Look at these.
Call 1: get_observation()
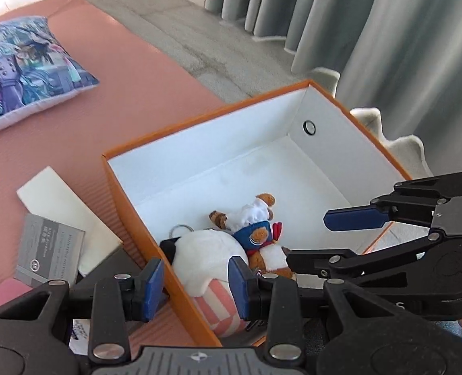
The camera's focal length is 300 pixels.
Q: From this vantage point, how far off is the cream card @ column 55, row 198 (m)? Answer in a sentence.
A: Relative to the camera, the cream card @ column 55, row 198 sits at a depth of 0.322m.
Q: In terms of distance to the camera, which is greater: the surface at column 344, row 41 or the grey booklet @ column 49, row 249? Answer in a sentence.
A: Comparing the surface at column 344, row 41 with the grey booklet @ column 49, row 249, the object at greater depth is the surface at column 344, row 41.
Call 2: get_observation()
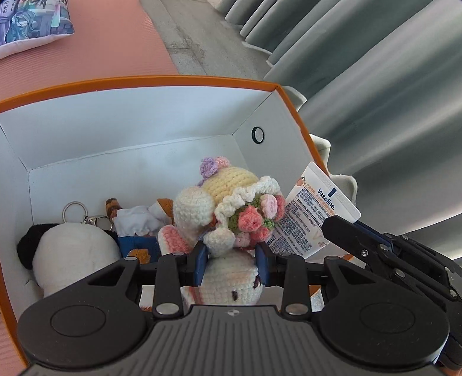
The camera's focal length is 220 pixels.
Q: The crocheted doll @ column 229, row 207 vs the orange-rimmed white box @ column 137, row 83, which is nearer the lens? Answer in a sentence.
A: Out of the crocheted doll @ column 229, row 207 and the orange-rimmed white box @ column 137, row 83, closest to the camera is the crocheted doll.
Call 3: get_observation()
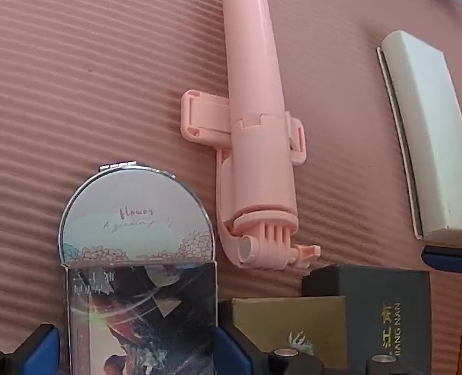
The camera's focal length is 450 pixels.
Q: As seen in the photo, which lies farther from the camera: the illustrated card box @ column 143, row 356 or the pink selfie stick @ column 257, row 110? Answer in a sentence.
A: Looking at the illustrated card box @ column 143, row 356 and the pink selfie stick @ column 257, row 110, the one further back is the pink selfie stick.
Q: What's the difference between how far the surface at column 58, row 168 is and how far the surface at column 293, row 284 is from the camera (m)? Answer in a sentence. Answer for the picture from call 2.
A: The extra depth of the surface at column 58, row 168 over the surface at column 293, row 284 is 0.120m.
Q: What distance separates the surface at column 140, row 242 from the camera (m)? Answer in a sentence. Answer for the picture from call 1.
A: The photo places the surface at column 140, row 242 at a depth of 0.283m.
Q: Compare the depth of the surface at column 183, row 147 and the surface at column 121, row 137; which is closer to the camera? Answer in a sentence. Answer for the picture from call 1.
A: In the comparison between the surface at column 183, row 147 and the surface at column 121, row 137, the closer to the camera is the surface at column 183, row 147.
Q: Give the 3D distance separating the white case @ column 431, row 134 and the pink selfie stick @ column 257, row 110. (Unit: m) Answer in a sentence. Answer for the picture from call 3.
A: Between the white case @ column 431, row 134 and the pink selfie stick @ column 257, row 110, the distance is 0.152m.
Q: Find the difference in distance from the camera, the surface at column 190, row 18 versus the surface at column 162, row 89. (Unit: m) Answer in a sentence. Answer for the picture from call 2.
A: How much farther the surface at column 190, row 18 is than the surface at column 162, row 89 from the camera: 0.274m.
